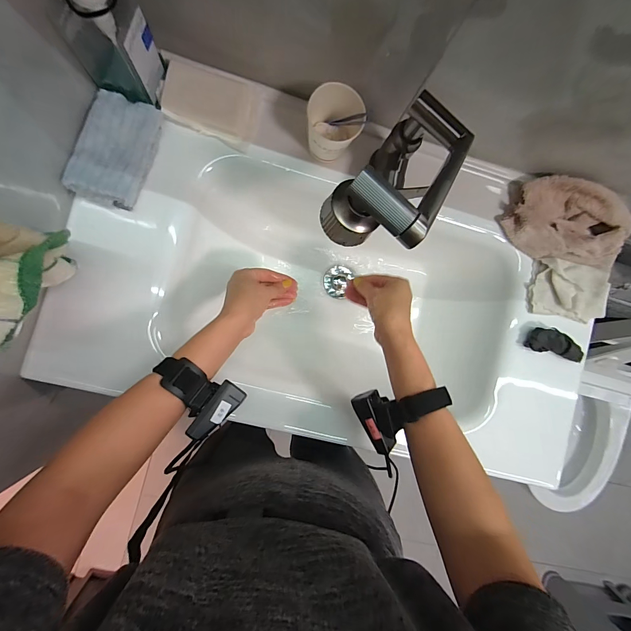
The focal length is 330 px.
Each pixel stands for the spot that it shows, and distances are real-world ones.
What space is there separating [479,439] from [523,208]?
40.5 cm

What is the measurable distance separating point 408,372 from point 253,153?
372 millimetres

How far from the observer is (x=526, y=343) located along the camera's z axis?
1.682 feet

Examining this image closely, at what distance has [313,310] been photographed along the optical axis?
612 mm

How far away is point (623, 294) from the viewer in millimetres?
739

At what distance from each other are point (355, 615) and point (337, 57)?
1.901 feet

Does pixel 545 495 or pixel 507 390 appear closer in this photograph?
pixel 507 390

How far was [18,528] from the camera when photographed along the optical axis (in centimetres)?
22.0

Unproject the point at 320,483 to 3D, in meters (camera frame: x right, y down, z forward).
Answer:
(0.006, 0.195, 0.382)

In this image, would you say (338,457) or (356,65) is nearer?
(356,65)

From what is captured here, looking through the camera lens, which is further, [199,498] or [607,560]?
[607,560]

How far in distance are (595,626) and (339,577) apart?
173.0cm

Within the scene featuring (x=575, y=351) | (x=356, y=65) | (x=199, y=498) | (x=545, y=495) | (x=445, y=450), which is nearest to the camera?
(x=445, y=450)

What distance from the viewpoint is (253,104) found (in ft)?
1.50

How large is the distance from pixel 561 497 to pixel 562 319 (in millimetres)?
936

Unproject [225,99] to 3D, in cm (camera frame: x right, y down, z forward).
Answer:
(-12.3, -29.4, 44.8)

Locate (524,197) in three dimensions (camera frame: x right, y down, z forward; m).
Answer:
(0.315, -0.179, 0.496)

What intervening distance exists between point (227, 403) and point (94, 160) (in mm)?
352

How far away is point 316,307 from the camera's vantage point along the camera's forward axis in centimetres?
61.5

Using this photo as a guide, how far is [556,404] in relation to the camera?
0.53 meters

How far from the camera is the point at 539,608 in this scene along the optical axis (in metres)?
0.23

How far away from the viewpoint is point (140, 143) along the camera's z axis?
426 mm

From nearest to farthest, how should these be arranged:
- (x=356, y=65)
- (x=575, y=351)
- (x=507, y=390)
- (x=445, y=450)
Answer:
(x=445, y=450), (x=356, y=65), (x=575, y=351), (x=507, y=390)
